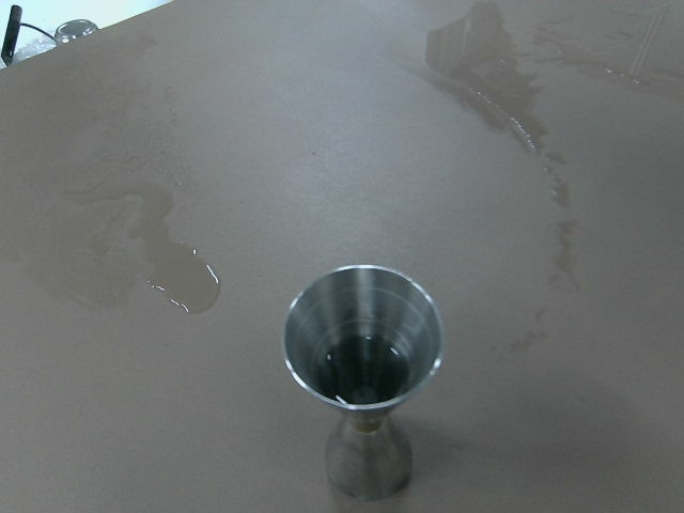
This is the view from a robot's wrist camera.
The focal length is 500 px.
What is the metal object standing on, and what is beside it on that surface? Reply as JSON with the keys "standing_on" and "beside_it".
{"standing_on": "a plain grey-brown surface", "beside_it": "wet patches"}
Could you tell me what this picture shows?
A double-ended metal jigger stands on a grey-brown surface with wet streaks and a small puddle around it.
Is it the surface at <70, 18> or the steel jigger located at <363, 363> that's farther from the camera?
the surface at <70, 18>
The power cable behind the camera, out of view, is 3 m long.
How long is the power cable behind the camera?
3 m
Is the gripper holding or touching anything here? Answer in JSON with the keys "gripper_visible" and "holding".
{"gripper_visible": false, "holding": null}
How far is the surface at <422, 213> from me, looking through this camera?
33.4 centimetres
